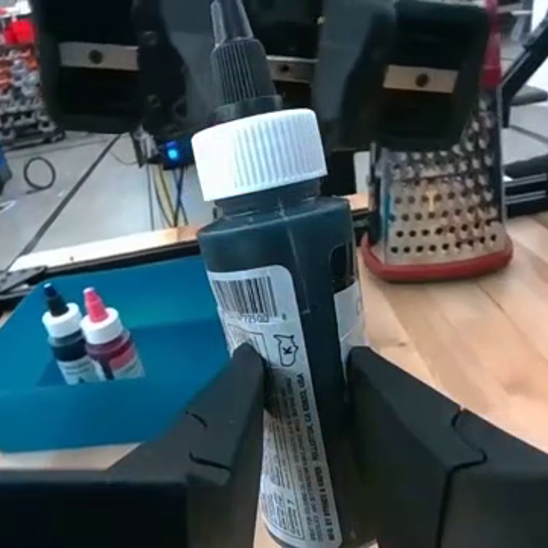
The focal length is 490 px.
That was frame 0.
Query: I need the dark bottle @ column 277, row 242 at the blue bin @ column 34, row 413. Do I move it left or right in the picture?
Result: Left
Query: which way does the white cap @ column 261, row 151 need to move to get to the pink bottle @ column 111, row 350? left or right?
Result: Left
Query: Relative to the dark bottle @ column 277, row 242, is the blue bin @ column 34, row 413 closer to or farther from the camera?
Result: Farther
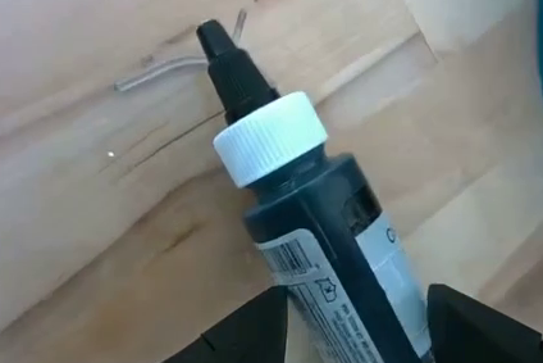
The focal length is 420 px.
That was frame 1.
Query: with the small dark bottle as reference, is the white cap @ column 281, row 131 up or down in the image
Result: Up
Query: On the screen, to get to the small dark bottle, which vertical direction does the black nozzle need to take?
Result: Down
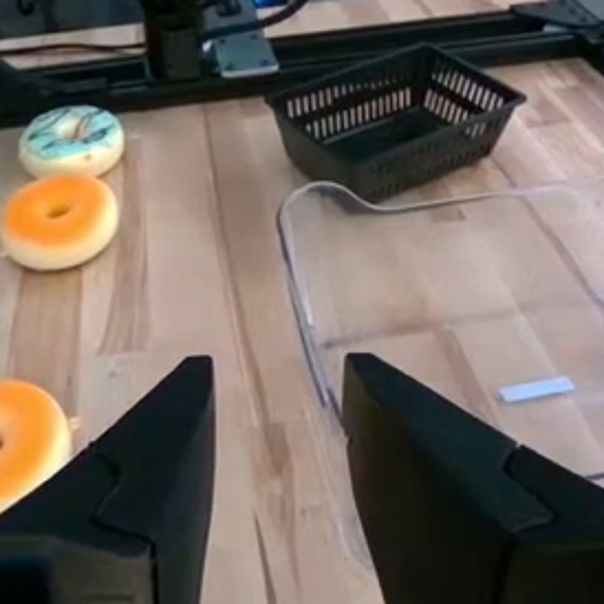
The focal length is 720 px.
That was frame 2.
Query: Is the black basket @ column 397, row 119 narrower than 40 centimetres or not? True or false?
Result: True
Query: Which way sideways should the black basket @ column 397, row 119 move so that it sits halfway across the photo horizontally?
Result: Left
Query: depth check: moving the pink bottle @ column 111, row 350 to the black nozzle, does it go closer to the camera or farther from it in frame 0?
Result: Closer
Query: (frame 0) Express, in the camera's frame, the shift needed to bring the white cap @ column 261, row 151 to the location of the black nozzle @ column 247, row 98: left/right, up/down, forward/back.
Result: 0.3 centimetres left, then 1.1 centimetres up, then 0.4 centimetres forward
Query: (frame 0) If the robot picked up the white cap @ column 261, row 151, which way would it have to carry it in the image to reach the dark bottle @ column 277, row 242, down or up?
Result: Down
